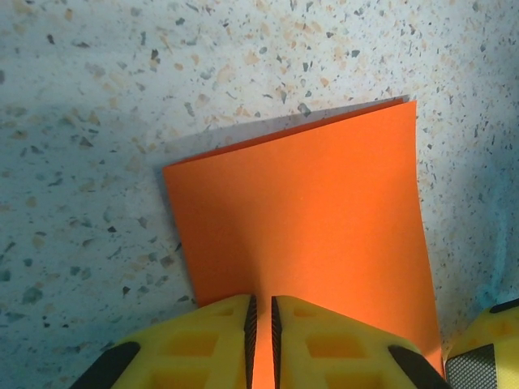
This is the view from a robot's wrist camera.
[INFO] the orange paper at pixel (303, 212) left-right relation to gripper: right
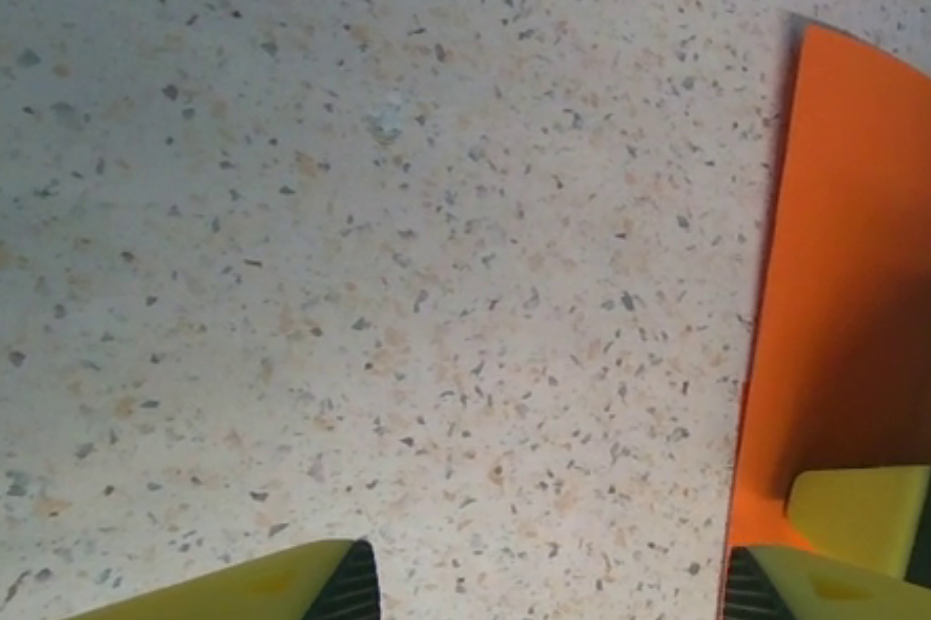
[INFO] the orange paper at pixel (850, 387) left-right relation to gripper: right
